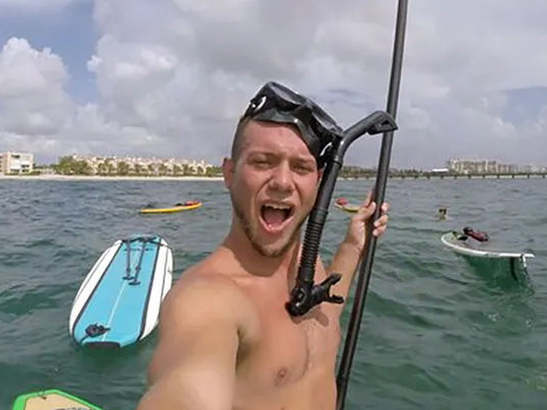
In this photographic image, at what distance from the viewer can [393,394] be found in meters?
8.47

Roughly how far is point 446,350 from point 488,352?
0.86m

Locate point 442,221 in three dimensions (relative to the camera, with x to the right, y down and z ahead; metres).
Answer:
(11.81, 1.17, 34.90)

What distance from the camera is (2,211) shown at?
132 feet

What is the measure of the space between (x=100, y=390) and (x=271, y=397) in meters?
6.66

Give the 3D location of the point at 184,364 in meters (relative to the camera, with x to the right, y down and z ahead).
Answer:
(-0.35, 0.63, 1.98)

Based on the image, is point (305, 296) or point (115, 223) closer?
point (305, 296)

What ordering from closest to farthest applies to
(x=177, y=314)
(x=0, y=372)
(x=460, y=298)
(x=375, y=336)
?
(x=177, y=314)
(x=0, y=372)
(x=375, y=336)
(x=460, y=298)

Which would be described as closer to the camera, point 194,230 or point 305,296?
point 305,296

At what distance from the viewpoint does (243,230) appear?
2612mm

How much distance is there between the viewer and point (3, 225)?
3031 cm

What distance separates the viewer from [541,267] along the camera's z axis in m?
18.7

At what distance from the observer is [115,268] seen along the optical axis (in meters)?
13.7

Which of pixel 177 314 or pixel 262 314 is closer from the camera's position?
pixel 177 314

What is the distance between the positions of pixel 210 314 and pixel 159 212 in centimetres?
3920

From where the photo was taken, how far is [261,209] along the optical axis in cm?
257

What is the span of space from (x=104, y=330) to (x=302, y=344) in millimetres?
8136

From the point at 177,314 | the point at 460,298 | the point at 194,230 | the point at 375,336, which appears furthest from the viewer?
the point at 194,230

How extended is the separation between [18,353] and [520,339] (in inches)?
417

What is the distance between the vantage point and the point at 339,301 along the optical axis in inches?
121

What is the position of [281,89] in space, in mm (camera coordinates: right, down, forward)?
(43, -630, 2708)

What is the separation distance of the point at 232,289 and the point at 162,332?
0.41 m

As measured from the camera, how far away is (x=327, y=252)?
810 inches
